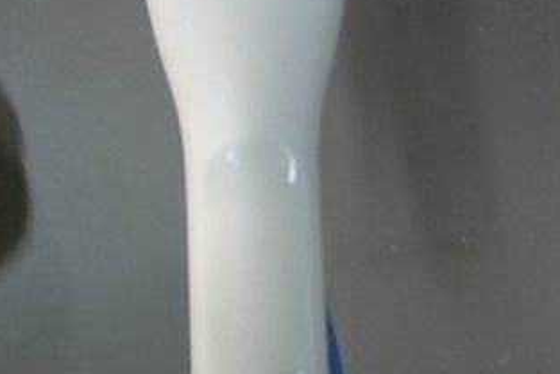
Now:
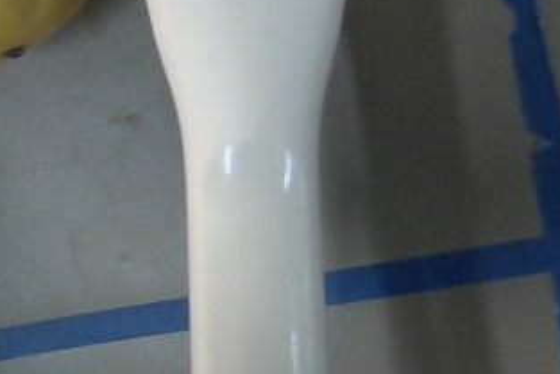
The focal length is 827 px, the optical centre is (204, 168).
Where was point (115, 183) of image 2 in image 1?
out of view
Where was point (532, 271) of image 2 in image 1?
out of view
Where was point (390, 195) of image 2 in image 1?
out of view
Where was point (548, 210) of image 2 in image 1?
out of view
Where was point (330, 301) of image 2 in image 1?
out of view
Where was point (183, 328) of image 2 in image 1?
out of view
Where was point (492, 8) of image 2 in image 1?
hidden
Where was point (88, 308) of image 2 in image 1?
out of view
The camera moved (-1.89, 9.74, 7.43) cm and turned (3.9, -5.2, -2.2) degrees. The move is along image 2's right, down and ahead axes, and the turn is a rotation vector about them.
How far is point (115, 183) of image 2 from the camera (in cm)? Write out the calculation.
Match in image 1: out of view, so can't triangulate
Estimated depth ~ 23.6 cm
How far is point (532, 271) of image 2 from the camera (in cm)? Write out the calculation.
Match in image 1: out of view, so can't triangulate
Estimated depth ~ 22.2 cm
